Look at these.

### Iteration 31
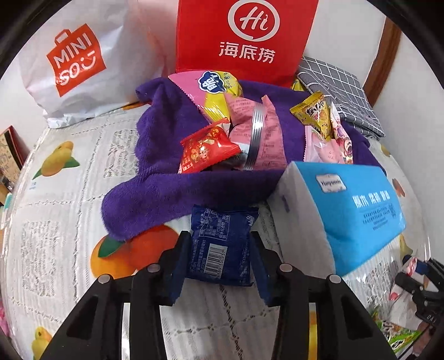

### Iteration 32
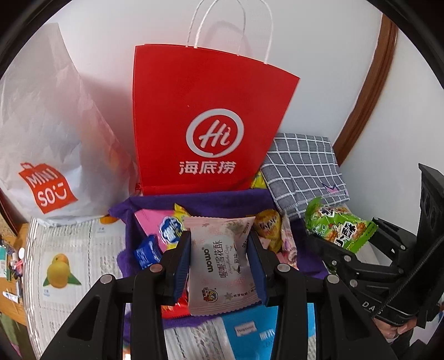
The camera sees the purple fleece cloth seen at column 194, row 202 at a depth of 307 millimetres.
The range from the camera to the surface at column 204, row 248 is 103 millimetres.
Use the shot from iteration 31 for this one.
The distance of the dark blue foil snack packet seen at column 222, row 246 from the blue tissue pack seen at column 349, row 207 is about 94 millimetres.
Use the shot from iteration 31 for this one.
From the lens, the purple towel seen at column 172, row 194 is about 115 millimetres away.
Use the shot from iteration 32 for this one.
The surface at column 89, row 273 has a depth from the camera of 190 millimetres.
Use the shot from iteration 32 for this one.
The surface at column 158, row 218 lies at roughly 225 millimetres from the camera.
